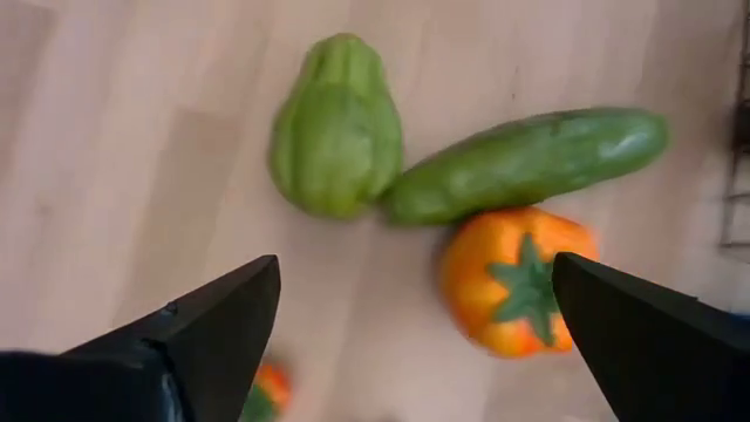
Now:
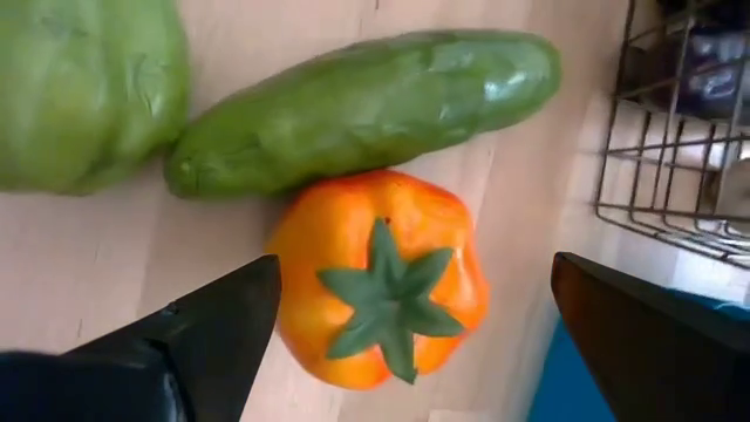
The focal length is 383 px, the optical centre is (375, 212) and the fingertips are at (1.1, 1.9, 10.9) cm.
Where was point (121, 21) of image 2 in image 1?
[381, 122]
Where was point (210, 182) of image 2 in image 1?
[412, 212]
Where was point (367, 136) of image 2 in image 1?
[511, 182]
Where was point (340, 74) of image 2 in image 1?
[493, 144]
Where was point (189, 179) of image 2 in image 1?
[400, 210]
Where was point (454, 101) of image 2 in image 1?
[575, 158]
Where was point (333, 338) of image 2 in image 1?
[495, 310]
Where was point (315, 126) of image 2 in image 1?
[478, 176]
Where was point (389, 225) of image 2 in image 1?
[531, 239]
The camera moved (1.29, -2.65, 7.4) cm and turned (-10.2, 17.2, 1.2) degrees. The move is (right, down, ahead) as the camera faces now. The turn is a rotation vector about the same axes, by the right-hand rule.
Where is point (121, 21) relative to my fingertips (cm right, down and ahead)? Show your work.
Match in image 1: (381, 122)
Lens distortion: small
Corrected for the turn = (381, 122) rotated by (10.2, -17.2, -1.2) degrees = (256, 41)
Disparity in x = 256 - 121 = 135 px
Pixels from centre = 256 - 375 = -119 px
Depth = (focal length * move right - pixels from centre * move ahead) / disparity = (383 * 1.29 - (-119) * 7.4) / 135 = (494.07 - (-880.6)) / 135 = 1374.67 / 135 = 10.2 cm
Right of the camera ~ -6.9 cm
Down from the camera ~ -5.2 cm
From the fingertips = (right, down, depth) - fingertips = (-6.9, -5.2, 10.2) - (1.1, 1.9, 10.9) = (-8.0, -7.1, -0.7) cm
Between the fingers? no
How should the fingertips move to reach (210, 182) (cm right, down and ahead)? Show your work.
Match in image 1: (412, 212)
Lens distortion: small
Corrected for the turn = (412, 212) rotated by (10.2, -17.2, -1.2) degrees = (294, 142)
Disparity in x = 294 - 210 = 84 px
Pixels from centre = 294 - 375 = -81 px
Depth = (focal length * move right - pixels from centre * move ahead) / disparity = (383 * 1.29 - (-81) * 7.4) / 84 = (494.07 - (-599.4)) / 84 = 1093.47 / 84 = 13.0 cm
Right of the camera = (x - centre x) * depth / focal length = (210 - 375) * 13.0 / 383 = -5.6 cm
Down from the camera = (y - centre y) * depth / focal length = (182 - 212) * 13.0 / 383 = -1.0 cm
From the fingertips = (right, down, depth) - fingertips = (-5.6, -1.0, 13.0) - (1.1, 1.9, 10.9) = (-6.7, -2.9, 2.1) cm
Between the fingers? no
